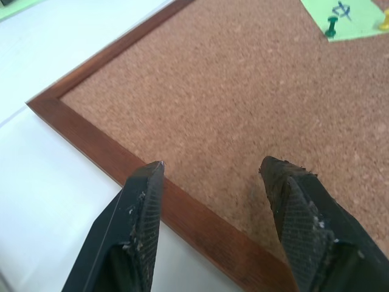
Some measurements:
Of the green pushpin at (330,26) and point (375,142), the lower depth value goes to point (375,142).
Point (241,65) is at a depth of 17.8 cm.
Of the pair point (264,141) and point (138,248), the one farther out is point (264,141).
Between point (105,109) and point (345,166), the one that comes first in depth is point (345,166).
